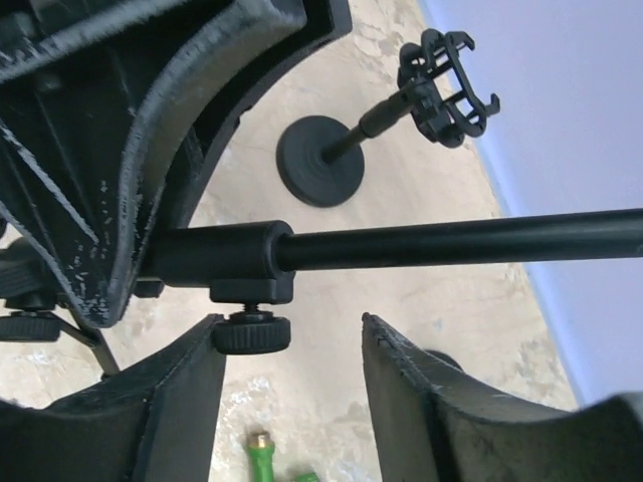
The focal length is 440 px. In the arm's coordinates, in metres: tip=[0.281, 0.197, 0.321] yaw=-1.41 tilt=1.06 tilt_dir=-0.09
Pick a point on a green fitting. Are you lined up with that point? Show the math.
Green fitting: at (261, 446)
Where the gripper would land if lowered straight down: (172, 329)
Gap right in the image: about 0.086 m
Gap up in the image: about -0.111 m
Image right, in the arm's axes = (cos(yaw), sin(yaw)) = (cos(-1.41), sin(-1.41)) = (0.160, -0.987)
Image up, in the arm's axes = (-sin(yaw), cos(yaw)) = (0.987, 0.160)
Move = gap right * image right + gap up * image up = 0.086 * (0.160, -0.987) + (-0.111) * (0.987, 0.160) = (-0.096, -0.103) m
New position = tip + move = (0.281, 0.197) + (-0.096, -0.103) = (0.185, 0.094) m
Distance to move = sqrt((-0.096)^2 + (-0.103)^2) = 0.141 m
Lined up (within 0.02 m)? 0.141 >= 0.02, so no
